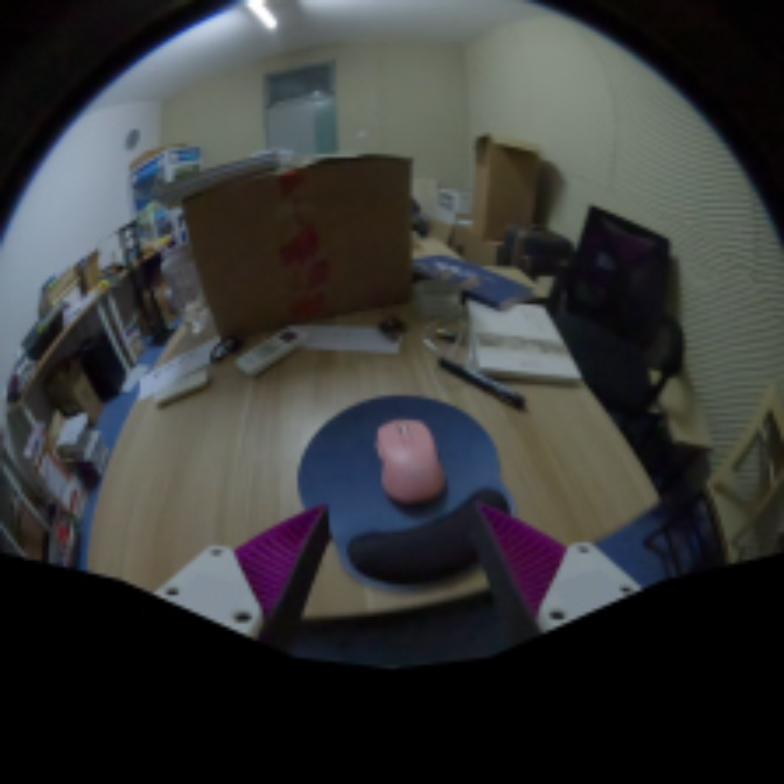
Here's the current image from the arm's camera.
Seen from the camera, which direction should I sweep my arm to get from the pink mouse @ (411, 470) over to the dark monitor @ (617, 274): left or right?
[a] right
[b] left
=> [a]
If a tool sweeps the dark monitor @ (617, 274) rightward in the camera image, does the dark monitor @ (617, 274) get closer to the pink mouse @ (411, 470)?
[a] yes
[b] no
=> [b]
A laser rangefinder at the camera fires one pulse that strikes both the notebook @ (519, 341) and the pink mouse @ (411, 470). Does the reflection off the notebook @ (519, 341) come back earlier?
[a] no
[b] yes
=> [a]
